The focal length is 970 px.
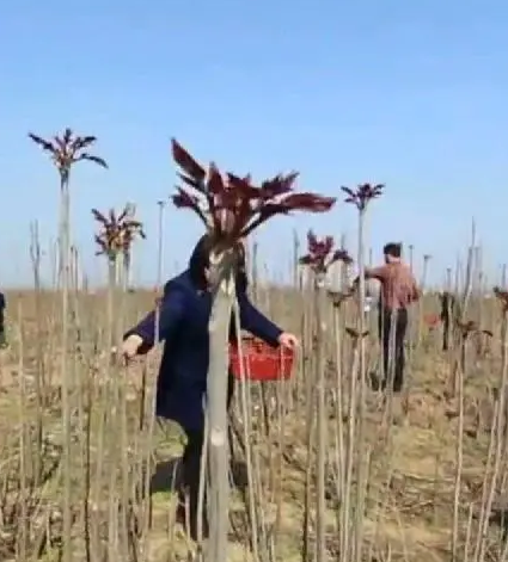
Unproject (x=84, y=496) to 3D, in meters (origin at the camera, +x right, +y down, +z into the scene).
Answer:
(-0.39, 0.50, 2.18)

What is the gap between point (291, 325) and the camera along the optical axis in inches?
275

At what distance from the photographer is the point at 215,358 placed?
0.96 metres

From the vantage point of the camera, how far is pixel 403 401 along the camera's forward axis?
216 inches

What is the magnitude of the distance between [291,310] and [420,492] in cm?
294

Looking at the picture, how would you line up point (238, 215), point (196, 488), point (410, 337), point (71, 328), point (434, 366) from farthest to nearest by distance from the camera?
point (434, 366) → point (410, 337) → point (196, 488) → point (71, 328) → point (238, 215)

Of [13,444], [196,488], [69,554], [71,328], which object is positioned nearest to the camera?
[69,554]

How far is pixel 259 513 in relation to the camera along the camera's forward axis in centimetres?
188

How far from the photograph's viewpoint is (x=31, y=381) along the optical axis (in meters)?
6.77

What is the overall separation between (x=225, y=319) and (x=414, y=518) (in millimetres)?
2916

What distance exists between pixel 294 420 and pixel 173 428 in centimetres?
64

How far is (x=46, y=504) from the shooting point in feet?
11.4

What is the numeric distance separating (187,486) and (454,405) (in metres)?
3.42

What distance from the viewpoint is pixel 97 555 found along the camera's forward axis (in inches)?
74.3

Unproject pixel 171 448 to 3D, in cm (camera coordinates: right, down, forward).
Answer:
(-39, 78, 447)

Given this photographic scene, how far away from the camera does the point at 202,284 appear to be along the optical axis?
2.74 meters

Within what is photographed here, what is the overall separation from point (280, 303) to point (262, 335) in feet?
12.3

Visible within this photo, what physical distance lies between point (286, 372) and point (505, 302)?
4.29ft

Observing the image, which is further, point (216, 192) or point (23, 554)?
point (23, 554)

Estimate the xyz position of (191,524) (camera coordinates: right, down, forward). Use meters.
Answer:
(-0.19, 0.75, 2.94)

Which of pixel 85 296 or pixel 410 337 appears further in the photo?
pixel 410 337

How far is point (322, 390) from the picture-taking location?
5.47 ft
